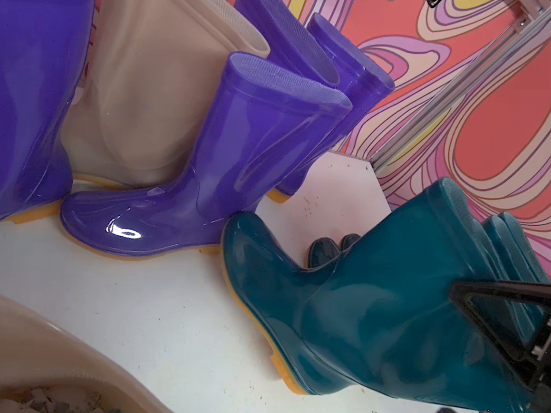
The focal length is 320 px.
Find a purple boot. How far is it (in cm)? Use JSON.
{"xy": [275, 112], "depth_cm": 30.6}
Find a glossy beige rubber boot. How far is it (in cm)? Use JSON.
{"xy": [170, 29], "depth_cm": 30.7}
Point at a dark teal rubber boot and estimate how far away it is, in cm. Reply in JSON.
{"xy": [361, 320], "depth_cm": 33.1}
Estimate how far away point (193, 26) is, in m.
0.305
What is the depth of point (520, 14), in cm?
65.4
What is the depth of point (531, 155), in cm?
65.6
